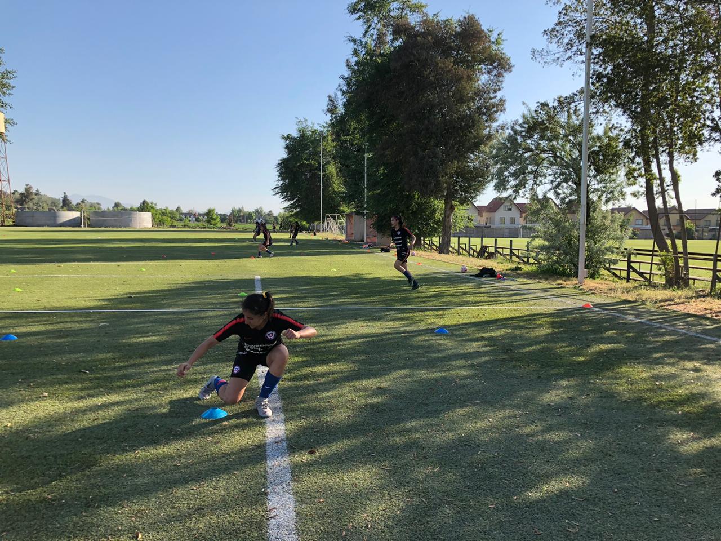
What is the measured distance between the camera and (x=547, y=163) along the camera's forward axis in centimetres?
2531

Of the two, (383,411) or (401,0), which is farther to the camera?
(401,0)

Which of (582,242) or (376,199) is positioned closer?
(582,242)

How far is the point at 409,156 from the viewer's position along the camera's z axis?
27125mm

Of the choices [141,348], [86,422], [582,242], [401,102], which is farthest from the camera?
[401,102]

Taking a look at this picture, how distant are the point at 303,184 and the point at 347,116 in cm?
3542

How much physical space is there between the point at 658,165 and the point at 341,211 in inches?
2148

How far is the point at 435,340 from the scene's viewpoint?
6.99 m

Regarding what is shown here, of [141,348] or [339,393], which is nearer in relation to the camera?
[339,393]

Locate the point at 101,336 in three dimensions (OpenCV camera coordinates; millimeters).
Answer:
(-3630, 926, 6812)

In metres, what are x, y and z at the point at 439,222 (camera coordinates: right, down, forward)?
(5.62, -3.38, 34.56)

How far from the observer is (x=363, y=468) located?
128 inches

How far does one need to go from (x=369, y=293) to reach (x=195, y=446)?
835cm

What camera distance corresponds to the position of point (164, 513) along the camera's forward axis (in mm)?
2717

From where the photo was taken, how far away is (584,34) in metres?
13.6

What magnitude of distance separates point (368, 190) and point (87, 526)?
34751 mm

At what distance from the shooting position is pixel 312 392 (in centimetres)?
474

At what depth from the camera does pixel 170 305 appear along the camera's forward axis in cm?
944

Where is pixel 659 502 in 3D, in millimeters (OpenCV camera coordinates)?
(1773, 1373, 2883)

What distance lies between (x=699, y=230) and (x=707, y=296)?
81.1 metres

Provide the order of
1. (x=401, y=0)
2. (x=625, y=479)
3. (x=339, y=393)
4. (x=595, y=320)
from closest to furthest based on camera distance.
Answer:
(x=625, y=479), (x=339, y=393), (x=595, y=320), (x=401, y=0)

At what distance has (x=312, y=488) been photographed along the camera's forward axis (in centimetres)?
300

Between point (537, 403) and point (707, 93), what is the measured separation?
10123 mm
